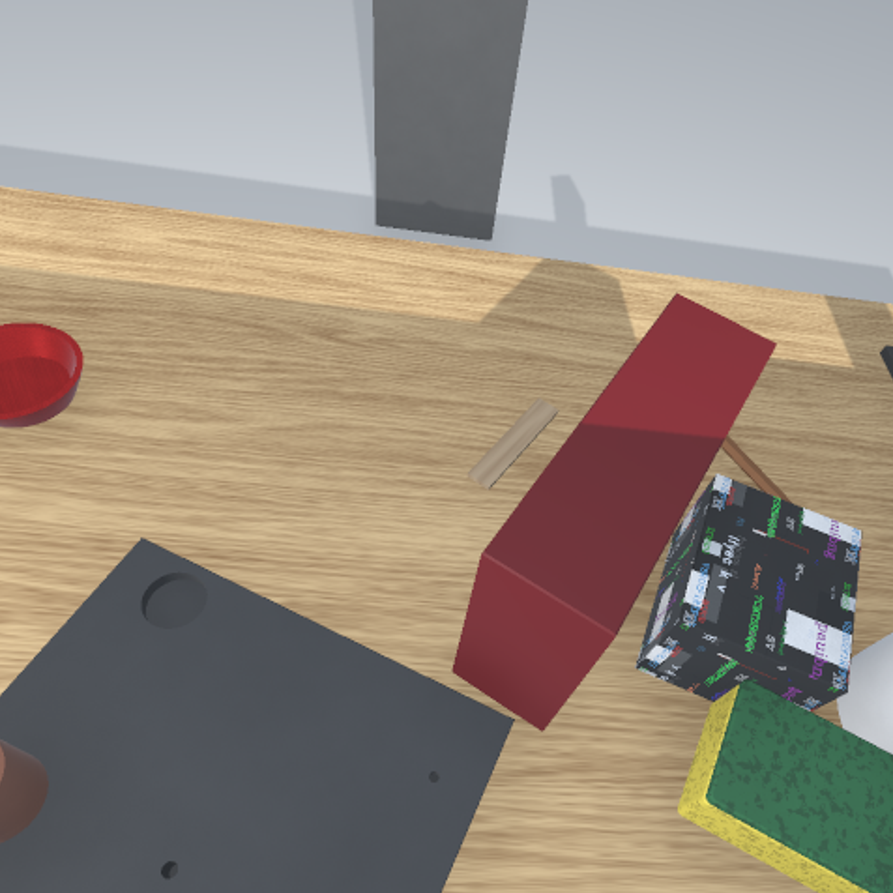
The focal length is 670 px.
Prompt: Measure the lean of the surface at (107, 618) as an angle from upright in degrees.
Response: About 90°

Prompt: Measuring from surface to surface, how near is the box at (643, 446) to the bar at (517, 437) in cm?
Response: About 4.0cm

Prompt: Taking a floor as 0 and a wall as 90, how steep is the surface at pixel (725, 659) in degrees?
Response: About 90°

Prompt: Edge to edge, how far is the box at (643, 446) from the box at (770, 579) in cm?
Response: About 0.9cm

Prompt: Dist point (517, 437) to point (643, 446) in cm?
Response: About 16.1cm

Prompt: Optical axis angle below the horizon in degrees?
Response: About 52°

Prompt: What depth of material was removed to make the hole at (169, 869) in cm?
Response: About 1.1cm

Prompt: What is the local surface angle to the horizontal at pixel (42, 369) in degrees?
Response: About 0°

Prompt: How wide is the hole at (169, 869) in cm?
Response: About 0.6cm

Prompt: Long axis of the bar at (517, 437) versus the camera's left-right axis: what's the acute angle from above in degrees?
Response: About 53°

